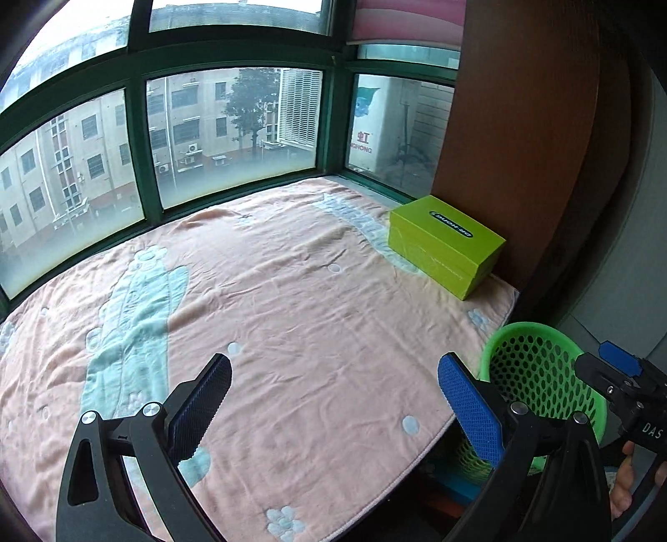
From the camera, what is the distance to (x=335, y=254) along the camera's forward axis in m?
0.51

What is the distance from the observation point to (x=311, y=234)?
0.55 metres

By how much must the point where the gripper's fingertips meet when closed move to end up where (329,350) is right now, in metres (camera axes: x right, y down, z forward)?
(-0.004, 0.055, 0.209)

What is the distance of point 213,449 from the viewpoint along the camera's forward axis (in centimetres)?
22.1

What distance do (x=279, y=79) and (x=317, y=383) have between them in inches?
31.30

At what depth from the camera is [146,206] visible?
0.52 metres

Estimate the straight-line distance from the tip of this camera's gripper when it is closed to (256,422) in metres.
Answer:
0.20

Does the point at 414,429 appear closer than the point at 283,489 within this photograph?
No

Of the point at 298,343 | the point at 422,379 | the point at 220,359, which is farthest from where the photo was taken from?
the point at 298,343

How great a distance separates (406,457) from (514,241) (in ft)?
1.49

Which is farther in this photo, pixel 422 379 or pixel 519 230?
pixel 519 230

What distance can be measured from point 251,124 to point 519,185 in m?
0.71

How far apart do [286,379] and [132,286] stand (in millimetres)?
365

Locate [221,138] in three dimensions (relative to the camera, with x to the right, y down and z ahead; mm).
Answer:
(-311, -408, 588)

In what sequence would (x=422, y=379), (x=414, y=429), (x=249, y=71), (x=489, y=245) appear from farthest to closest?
1. (x=249, y=71)
2. (x=489, y=245)
3. (x=422, y=379)
4. (x=414, y=429)

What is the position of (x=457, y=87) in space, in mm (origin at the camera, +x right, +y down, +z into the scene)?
(257, -404, 364)

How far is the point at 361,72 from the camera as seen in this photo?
0.62m

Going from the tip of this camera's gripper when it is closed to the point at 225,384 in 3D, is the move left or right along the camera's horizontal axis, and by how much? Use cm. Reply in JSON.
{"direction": "left", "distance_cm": 4.7}

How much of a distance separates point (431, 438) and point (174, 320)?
1.309 ft

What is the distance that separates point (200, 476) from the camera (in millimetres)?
192

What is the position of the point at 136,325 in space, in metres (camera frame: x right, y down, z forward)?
(-0.320, 0.068, 0.326)

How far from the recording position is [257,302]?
395mm

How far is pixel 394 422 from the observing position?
266 mm

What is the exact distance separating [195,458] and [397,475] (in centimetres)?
22.5

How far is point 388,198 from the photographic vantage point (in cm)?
75.2

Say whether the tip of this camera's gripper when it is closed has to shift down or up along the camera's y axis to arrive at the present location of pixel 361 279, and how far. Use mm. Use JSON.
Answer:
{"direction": "up", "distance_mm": 43}

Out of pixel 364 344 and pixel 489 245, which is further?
pixel 489 245
